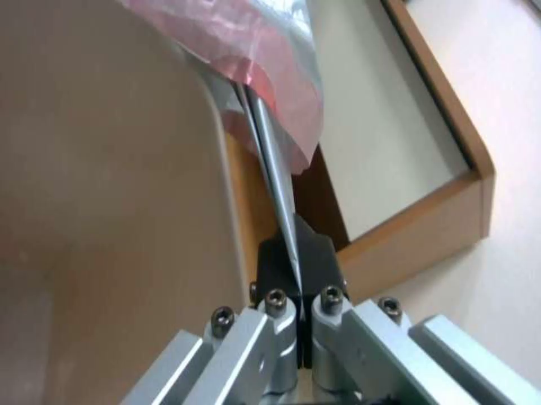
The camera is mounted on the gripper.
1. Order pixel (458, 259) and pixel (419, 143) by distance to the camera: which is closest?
Pixel (419, 143)
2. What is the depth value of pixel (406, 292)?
62.2 cm
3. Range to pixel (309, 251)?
11.7 cm
